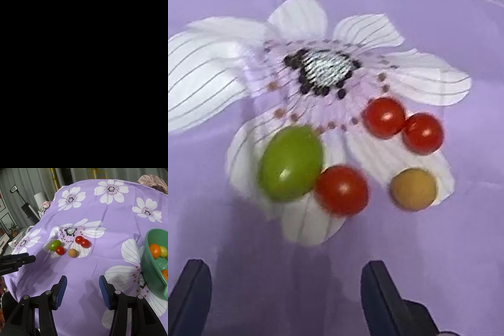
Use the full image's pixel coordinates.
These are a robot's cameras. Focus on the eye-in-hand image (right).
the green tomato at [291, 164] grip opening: 1.2 inches
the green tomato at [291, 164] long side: 1.8 inches
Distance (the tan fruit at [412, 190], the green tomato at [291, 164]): 2.8 inches
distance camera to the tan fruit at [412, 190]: 8.0 inches
